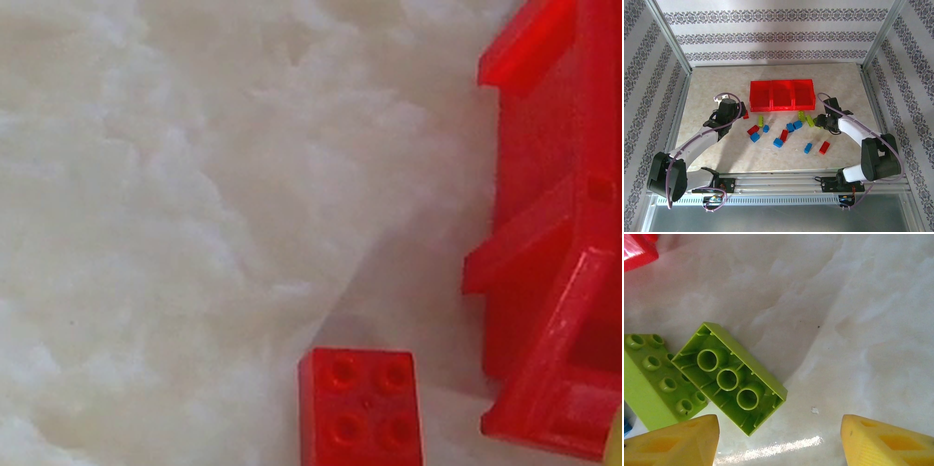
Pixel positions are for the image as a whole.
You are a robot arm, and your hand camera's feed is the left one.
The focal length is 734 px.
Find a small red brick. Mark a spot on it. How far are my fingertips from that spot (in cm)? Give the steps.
Where the fingertips would meet: at (243, 435), depth ~ 9.4 cm
Small red brick: at (361, 433), depth ~ 20.7 cm
Ahead = object depth - fingertip depth = 20.7 - 9.4 = 11.3 cm
Right of the fingertips ~ 3.5 cm
Down from the fingertips ~ 4.1 cm
Straight-line distance = sqrt(ahead**2 + right**2 + down**2) = sqrt(11.3**2 + 3.5**2 + 4.1**2) = 12.5 cm
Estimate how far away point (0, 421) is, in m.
0.213
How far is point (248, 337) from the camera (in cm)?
23.6
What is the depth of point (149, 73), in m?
0.276
